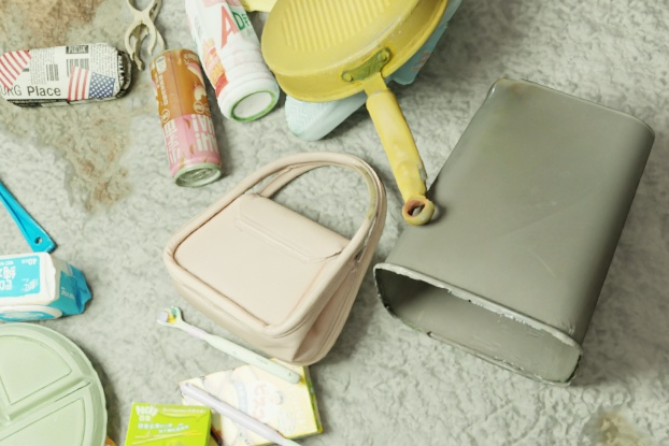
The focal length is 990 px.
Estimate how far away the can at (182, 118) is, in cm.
110.3
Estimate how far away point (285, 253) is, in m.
0.98
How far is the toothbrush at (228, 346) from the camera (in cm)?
104.8
